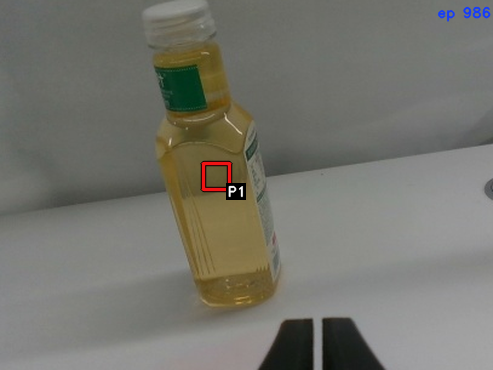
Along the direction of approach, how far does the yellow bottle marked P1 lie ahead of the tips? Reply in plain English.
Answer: About 216 mm along the axis.
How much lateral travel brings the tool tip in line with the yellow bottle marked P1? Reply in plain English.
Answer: I'd say 57 mm to the left.
